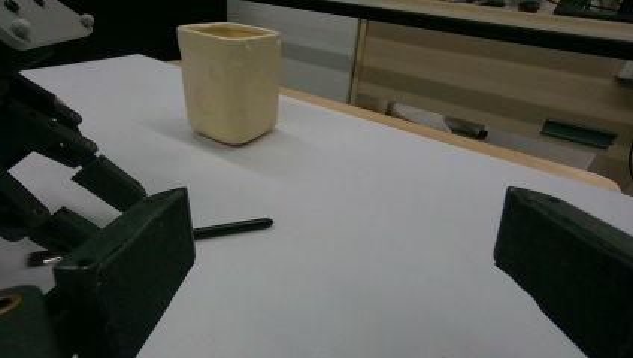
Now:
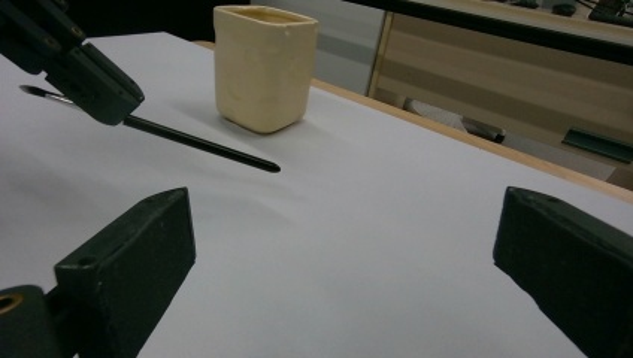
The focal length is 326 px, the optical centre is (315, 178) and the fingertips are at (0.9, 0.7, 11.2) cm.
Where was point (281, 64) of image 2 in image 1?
[246, 77]
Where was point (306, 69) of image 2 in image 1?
[272, 80]
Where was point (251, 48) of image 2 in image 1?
[215, 64]
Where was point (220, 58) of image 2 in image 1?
[187, 76]
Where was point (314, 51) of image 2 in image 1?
[282, 62]
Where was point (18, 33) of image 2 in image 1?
out of view
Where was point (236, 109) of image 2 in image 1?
[207, 124]
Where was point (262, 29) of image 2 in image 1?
[223, 44]
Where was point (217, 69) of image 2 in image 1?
[185, 86]
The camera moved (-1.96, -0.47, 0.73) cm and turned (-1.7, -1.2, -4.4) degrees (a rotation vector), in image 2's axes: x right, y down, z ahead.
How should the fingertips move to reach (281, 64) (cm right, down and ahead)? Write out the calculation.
In image 1: (246, 77)
Lens distortion: small
With the camera's turn undone = (246, 77) rotated by (1.7, 1.2, 4.4) degrees = (261, 62)
Disparity in x = 261 - 281 = -20 px
Pixels from centre = 261 - 315 = -54 px
Depth = (focal length * move right - pixels from centre * move ahead) / disparity = (326 * (-1.96) - (-54) * 0.73) / (-20) = (-638.96 - (-39.42)) / (-20) = -599.54 / (-20) = 30.0 cm
Right of the camera = (x - centre x) * depth / focal length = (281 - 315) * 30.0 / 326 = -3.1 cm
Down from the camera = (y - centre y) * depth / focal length = (64 - 178) * 30.0 / 326 = -10.5 cm
From the fingertips = (right, down, depth) - fingertips = (-3.1, -10.5, 30.0) - (0.9, 0.7, 11.2) = (-4.0, -11.2, 18.8) cm
Between the fingers? no
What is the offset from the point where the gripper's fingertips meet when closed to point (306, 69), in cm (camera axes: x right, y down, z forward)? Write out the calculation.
In image 1: (272, 80)
Lens distortion: small
With the camera's turn undone = (272, 80) rotated by (1.7, 1.2, 4.4) degrees = (287, 67)
Disparity in x = 287 - 306 = -19 px
Pixels from centre = 287 - 315 = -28 px
Depth = (focal length * move right - pixels from centre * move ahead) / disparity = (326 * (-1.96) - (-28) * 0.73) / (-19) = (-638.96 - (-20.44)) / (-19) = -618.52 / (-19) = 32.6 cm
Right of the camera = (x - centre x) * depth / focal length = (306 - 315) * 32.6 / 326 = -0.9 cm
Down from the camera = (y - centre y) * depth / focal length = (69 - 178) * 32.6 / 326 = -10.9 cm
From the fingertips = (right, down, depth) - fingertips = (-0.9, -10.9, 32.6) - (0.9, 0.7, 11.2) = (-1.8, -11.6, 21.4) cm
Between the fingers? no
